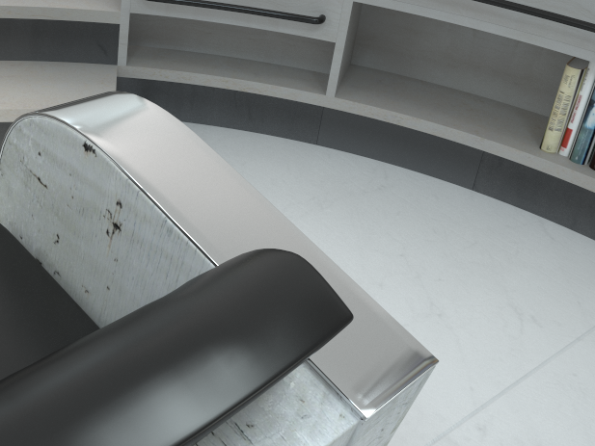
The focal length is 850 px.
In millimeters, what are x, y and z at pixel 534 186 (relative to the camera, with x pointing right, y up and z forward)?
(680, 108, 2533)

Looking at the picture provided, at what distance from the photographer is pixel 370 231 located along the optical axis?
91.8 inches

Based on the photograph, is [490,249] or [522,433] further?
[490,249]

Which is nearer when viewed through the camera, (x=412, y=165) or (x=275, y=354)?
(x=275, y=354)

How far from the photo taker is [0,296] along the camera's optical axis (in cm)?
119

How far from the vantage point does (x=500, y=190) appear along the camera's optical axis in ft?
8.51

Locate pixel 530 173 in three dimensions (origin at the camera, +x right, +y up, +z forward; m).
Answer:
(0.67, 0.14, 2.52)

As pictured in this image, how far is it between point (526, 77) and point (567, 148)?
35 cm

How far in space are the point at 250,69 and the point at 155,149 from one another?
1630 mm

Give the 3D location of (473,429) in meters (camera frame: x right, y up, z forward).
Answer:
(0.34, -0.40, 1.75)

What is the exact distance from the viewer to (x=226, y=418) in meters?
0.71

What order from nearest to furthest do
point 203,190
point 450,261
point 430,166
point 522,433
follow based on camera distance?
point 203,190, point 522,433, point 450,261, point 430,166

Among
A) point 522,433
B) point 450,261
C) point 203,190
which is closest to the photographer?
point 203,190

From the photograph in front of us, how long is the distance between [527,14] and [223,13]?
2.86 feet

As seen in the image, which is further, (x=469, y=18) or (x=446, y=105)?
(x=446, y=105)

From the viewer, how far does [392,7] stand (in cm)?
247

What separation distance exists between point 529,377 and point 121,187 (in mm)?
1150

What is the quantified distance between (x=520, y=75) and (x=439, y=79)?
0.26m

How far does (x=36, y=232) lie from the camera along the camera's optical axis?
130 cm

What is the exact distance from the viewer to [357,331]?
104 cm

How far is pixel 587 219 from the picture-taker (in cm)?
248

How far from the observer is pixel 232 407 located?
710 mm

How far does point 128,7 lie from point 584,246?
1480 millimetres
